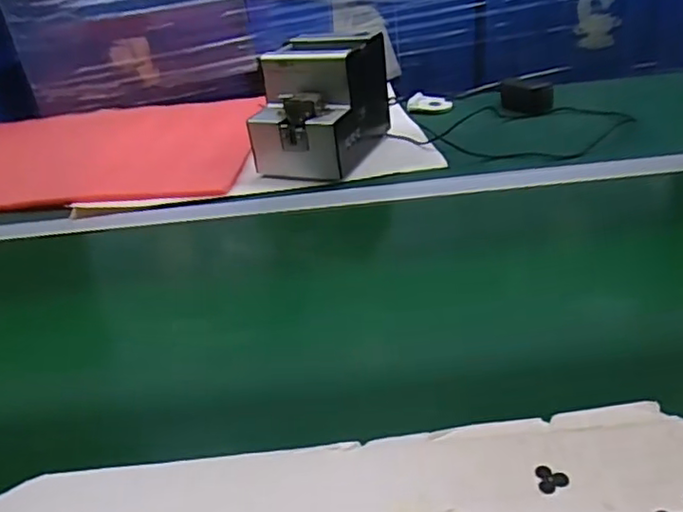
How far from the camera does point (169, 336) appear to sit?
44.41 inches

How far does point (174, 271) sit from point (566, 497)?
90.3 centimetres

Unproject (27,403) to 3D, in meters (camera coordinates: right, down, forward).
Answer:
(-0.474, 0.223, 0.935)

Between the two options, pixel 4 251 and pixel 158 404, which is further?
pixel 158 404

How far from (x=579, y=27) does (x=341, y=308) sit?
705mm

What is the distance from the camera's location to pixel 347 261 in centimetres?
130.9

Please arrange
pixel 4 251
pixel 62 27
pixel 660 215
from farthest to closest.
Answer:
pixel 660 215, pixel 62 27, pixel 4 251

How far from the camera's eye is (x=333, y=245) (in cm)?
129.7

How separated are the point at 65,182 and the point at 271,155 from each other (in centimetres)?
39.2

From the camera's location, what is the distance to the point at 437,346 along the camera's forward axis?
136.9cm

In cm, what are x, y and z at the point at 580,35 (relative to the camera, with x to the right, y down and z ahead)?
(43.5, -40.2, 112.7)

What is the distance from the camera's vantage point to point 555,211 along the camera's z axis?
4.403ft

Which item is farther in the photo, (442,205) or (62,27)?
(442,205)

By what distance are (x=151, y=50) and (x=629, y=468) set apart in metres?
1.019

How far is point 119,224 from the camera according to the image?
0.812 meters

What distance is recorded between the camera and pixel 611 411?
1.305ft

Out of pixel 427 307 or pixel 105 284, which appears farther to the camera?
pixel 427 307

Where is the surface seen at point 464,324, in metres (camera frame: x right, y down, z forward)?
(0.274, 0.153, 1.377)

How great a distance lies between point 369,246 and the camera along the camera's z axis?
1315mm

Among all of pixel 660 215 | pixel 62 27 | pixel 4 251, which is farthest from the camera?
pixel 660 215

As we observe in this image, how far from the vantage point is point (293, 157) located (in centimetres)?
78.5

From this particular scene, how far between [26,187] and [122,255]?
0.629 feet

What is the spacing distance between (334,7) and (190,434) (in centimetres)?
80.9
